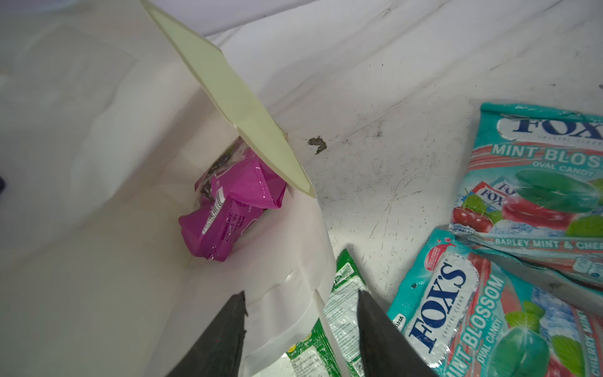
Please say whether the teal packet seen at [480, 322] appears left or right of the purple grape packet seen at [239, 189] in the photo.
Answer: right
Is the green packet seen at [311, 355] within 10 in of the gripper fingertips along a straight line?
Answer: Yep
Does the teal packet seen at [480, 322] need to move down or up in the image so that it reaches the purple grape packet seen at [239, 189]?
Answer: up
